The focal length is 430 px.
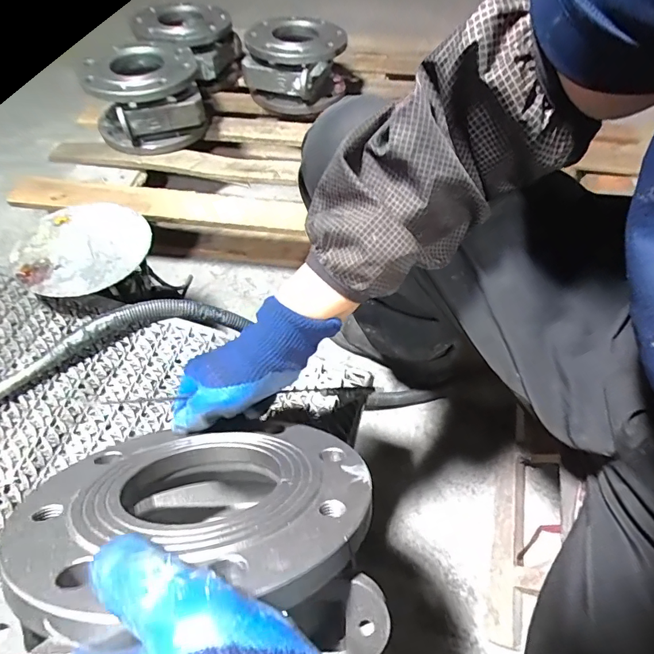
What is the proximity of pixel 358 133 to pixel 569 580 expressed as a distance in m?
0.35

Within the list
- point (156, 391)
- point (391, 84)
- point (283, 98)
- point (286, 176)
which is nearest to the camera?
point (156, 391)

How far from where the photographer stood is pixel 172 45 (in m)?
0.83

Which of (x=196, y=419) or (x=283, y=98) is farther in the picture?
(x=283, y=98)

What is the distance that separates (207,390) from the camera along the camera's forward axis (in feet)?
1.06

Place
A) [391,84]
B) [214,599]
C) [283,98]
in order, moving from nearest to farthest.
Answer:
[214,599] < [283,98] < [391,84]

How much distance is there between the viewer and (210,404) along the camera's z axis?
0.32 metres

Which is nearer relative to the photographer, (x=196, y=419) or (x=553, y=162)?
(x=553, y=162)

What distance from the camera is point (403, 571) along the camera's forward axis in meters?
0.56

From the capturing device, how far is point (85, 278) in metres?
0.51

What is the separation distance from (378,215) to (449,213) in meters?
0.06

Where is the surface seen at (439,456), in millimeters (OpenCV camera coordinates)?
(174, 198, 659)

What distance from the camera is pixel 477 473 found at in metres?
0.64

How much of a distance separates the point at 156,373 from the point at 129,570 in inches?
14.10

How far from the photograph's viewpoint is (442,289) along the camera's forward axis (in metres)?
0.38

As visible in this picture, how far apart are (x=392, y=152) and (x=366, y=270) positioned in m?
0.08

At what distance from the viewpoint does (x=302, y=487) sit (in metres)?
0.27

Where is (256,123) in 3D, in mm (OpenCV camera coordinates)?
(-153, -443, 935)

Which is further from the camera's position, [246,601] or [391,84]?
[391,84]

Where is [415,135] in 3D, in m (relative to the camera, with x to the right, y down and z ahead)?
(0.054, -0.117, 0.264)

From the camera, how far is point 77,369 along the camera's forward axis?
0.50m

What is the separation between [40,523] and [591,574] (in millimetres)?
335

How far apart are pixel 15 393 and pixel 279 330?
1.170 ft
